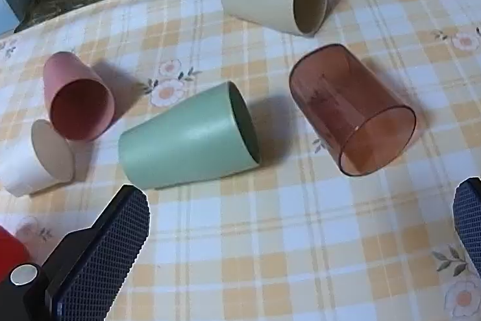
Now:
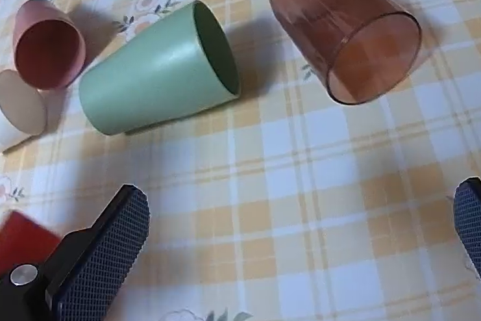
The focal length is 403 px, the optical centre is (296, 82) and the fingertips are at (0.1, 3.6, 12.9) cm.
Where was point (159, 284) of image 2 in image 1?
[188, 319]
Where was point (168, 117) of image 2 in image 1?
[197, 178]
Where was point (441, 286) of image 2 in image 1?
out of view
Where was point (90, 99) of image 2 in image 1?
[128, 159]
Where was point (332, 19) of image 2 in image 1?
[338, 100]
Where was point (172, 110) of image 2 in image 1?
[202, 174]
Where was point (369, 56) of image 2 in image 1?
[371, 136]
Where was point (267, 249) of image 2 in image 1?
[283, 292]
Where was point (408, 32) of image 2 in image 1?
[405, 118]
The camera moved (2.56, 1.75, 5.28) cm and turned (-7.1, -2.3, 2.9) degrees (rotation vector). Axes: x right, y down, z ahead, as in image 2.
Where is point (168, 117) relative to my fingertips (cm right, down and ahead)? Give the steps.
In image 1: (197, 178)
Lens distortion: small
With the camera's turn undone = (197, 178) rotated by (7.1, 2.3, -2.9) degrees = (220, 130)
Shift in x = 220 − 168 = 52 px
Pixels from centre = 220 − 296 = -76 px
Depth = (focal length × move right − pixels from centre × move ahead) / shift = (403 × 2.56 − (-76) × 5.28) / 52 = (1031.68 − (-401.28)) / 52 = 1432.96 / 52 = 27.6 cm
Right of the camera ≈ -9.1 cm
Down from the camera ≈ 2.5 cm
From the fingertips = (right, down, depth) − fingertips = (-9.1, 2.5, 27.6) − (0.1, 3.6, 12.9) = (-9.2, -1.1, 14.7) cm
Between the fingers? no
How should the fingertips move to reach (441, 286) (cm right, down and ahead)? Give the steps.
In image 1: out of view, so can't triangulate
Estimated depth ≈ 18.7 cm
Right of the camera ≈ 7.8 cm
Down from the camera ≈ 11.0 cm
From the fingertips = (right, down, depth) − fingertips = (7.8, 11.0, 18.7) − (0.1, 3.6, 12.9) = (7.7, 7.4, 5.8) cm
Between the fingers? no
